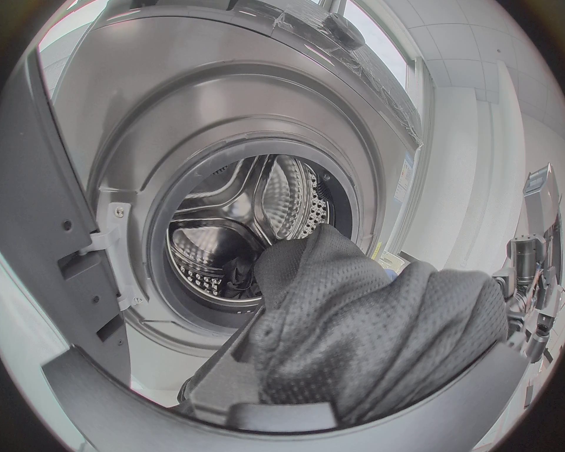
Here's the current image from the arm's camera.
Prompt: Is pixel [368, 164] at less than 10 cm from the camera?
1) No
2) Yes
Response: 1

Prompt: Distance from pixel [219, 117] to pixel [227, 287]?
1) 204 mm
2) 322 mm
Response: 2

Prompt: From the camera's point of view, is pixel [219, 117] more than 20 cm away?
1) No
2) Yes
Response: 1

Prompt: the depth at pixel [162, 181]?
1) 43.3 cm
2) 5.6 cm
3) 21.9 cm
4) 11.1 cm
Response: 4

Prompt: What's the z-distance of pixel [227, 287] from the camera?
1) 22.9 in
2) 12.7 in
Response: 2

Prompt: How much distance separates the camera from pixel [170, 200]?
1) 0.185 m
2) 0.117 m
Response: 2

